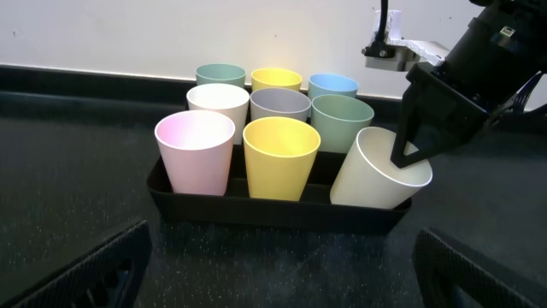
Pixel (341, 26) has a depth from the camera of 42.6 centimeters.
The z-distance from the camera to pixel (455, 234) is 29.9 centimeters.
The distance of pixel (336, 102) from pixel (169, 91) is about 28.2 centimeters.
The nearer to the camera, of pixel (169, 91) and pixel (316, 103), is pixel (316, 103).
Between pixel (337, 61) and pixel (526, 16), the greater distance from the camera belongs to pixel (337, 61).
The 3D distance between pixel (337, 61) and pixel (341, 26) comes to 5.3 centimeters.
